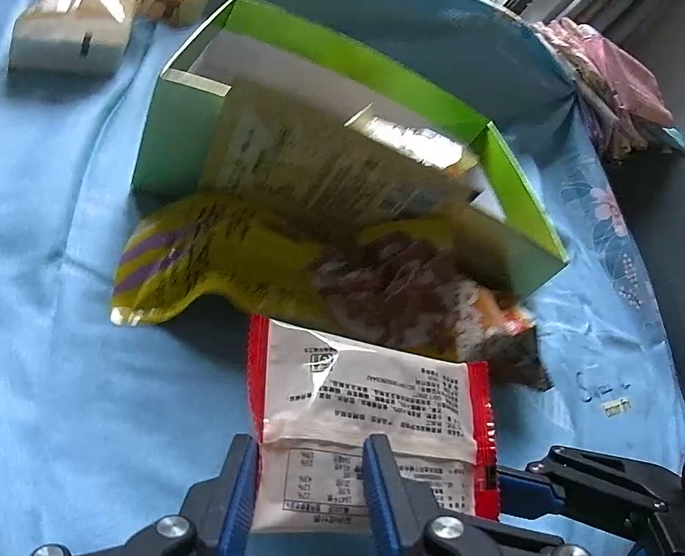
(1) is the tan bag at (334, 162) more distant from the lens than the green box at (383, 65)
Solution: no
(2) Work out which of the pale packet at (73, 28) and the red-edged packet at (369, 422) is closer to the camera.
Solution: The red-edged packet is the nearer one.
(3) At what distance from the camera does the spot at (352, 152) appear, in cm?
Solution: Its depth is about 18.3 centimeters.
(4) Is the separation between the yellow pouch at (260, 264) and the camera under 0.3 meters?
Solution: yes
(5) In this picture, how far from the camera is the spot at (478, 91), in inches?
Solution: 24.6 inches or so.
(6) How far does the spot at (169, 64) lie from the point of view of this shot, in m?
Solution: I'd estimate 0.167 meters.
